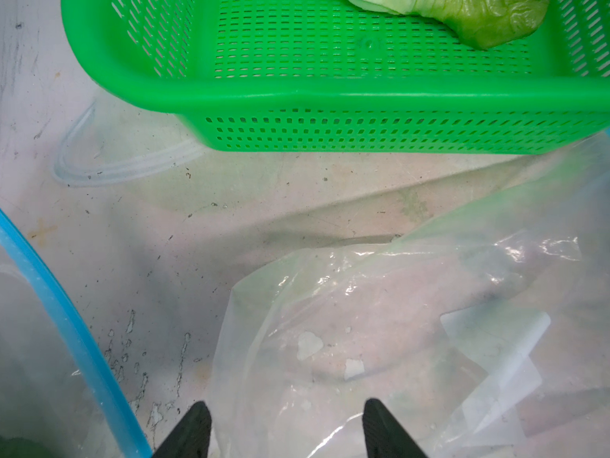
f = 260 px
Does reaching the cabbage seen at (487, 23) mean moving the hand left or right?
A: left
B: right
B: right
is the green basket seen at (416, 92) more right than the gripper fingers
A: Yes
B: No
A: Yes
you need to point at the green basket - up or down in your camera picture?
A: down
B: up
B: up
What's the remaining forward stroke to the green basket?
A: 4.2 cm
B: 7.4 cm
B: 7.4 cm
After a 10 cm push forward along its pointing axis, is the end effector still shy of the cabbage seen at (487, 23)?
A: Yes
B: No
A: Yes
The cabbage seen at (487, 23): how far above or below the gripper axis, as the wrist camera sees it?
A: up 14.1 cm
B: down 14.1 cm
A: up 14.1 cm
